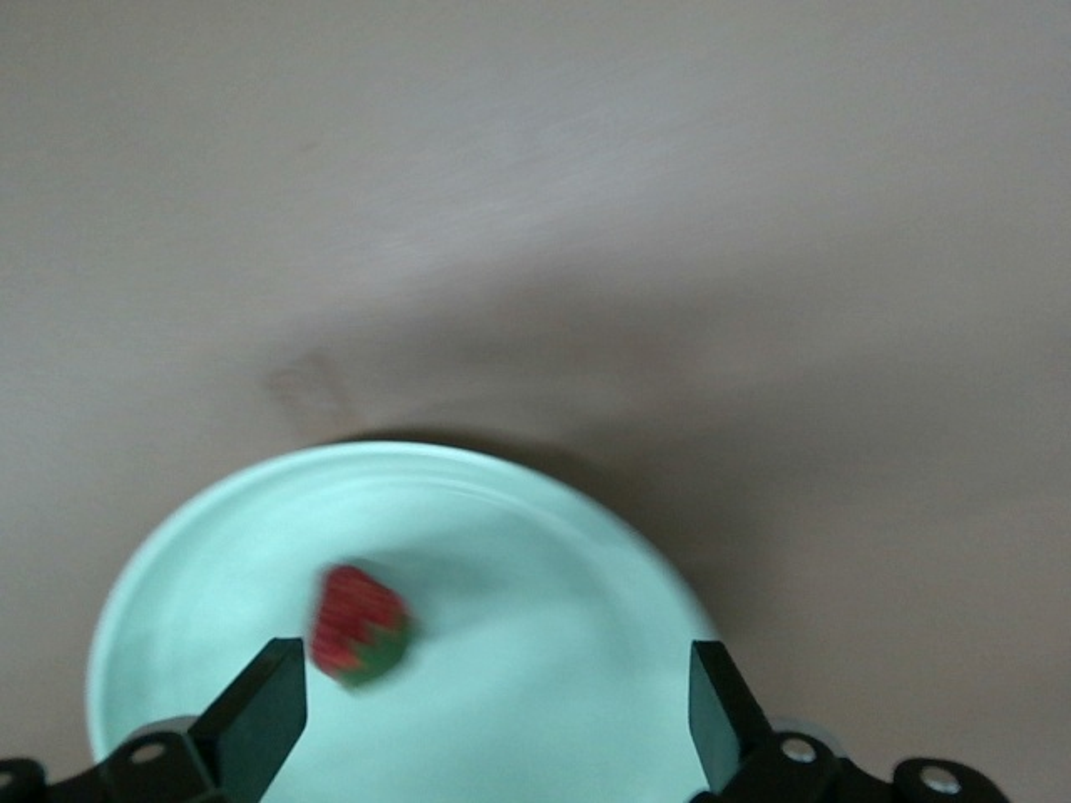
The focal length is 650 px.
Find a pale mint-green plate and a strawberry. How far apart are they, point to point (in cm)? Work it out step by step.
Pale mint-green plate: at (553, 567), depth: about 20.9 cm
Strawberry: at (360, 623), depth: about 19.2 cm
Gap across the image: about 5.9 cm
Depth gap = 20.9 - 19.2 = 1.7 cm
Straight-line distance = sqrt(gap across the image^2 + depth gap^2) = sqrt(5.9^2 + 1.7^2) = 6.1 cm
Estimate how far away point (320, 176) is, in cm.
19.1
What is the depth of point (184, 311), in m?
0.200
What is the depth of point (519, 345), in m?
0.200
